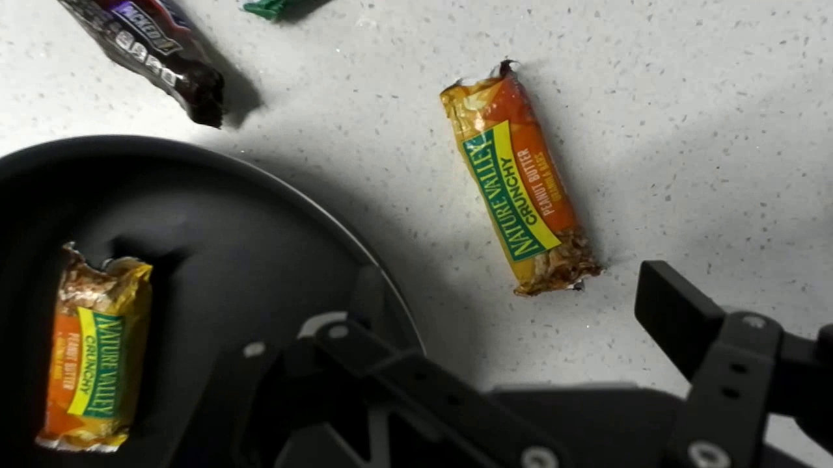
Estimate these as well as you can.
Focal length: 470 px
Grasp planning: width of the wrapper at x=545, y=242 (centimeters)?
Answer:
I'd put it at 3.7 cm.
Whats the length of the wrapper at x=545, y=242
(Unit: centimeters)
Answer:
11.1 cm, roughly.
